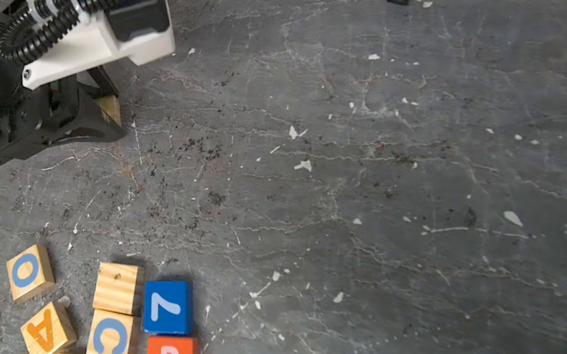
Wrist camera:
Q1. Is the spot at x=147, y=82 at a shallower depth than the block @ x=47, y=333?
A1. no

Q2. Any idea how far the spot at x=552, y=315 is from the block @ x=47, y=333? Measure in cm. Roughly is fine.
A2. 29 centimetres

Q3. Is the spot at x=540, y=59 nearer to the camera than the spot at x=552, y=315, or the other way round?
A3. the spot at x=552, y=315

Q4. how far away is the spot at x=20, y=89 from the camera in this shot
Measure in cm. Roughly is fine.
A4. 20 centimetres

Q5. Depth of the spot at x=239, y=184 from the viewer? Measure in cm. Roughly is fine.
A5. 28 centimetres

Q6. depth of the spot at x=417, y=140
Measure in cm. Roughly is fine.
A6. 28 centimetres

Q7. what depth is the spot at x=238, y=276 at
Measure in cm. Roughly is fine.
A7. 26 centimetres

